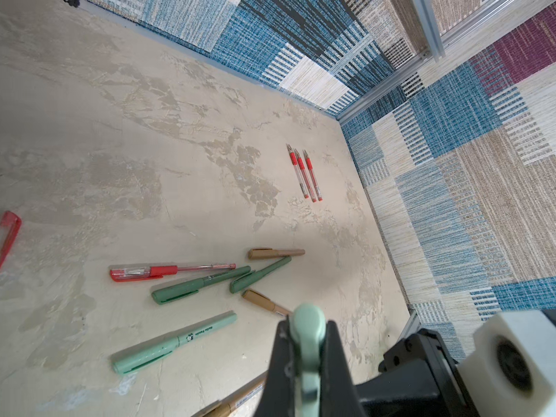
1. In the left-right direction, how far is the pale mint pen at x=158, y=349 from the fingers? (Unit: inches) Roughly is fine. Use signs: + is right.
-6
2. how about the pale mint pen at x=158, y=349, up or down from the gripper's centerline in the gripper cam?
down
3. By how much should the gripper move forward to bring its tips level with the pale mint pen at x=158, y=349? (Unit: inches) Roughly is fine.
4
